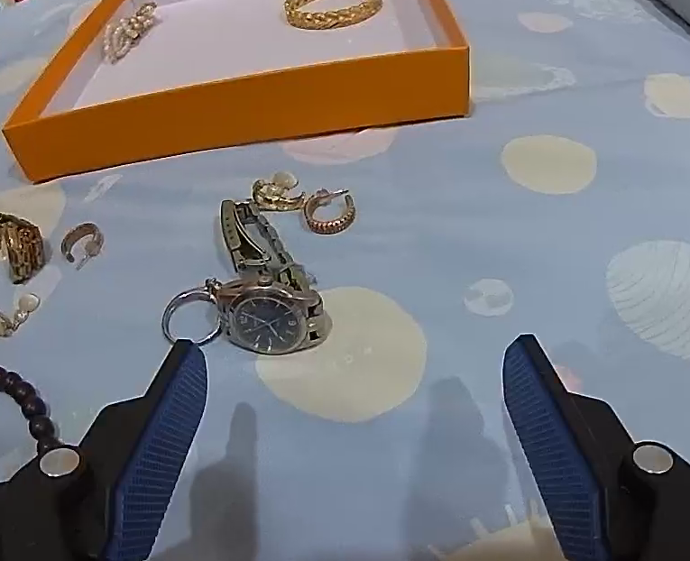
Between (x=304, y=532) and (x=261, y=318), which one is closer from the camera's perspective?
(x=304, y=532)

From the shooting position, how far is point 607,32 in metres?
0.256

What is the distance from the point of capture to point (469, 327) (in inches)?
6.19

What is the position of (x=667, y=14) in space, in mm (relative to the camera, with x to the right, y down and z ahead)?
(195, -154, 267)

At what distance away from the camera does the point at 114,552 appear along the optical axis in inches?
2.57

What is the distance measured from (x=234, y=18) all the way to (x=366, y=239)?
220 mm

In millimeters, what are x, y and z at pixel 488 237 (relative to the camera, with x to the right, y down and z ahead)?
(47, -13, 178)

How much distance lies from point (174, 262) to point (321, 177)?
6.3 cm

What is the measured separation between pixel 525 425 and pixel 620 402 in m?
0.050

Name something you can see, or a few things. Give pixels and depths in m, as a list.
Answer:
- soft light-blue sheet [668,236]: 0.165 m

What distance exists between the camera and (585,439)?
8.0 centimetres

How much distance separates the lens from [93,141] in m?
0.221

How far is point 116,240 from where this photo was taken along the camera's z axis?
20.2 centimetres

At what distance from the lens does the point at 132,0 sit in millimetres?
353

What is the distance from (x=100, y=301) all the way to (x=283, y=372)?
7.5cm

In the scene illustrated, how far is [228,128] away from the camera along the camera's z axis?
0.222 metres

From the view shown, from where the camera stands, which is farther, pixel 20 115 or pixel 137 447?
pixel 20 115

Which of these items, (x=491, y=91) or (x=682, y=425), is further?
(x=491, y=91)
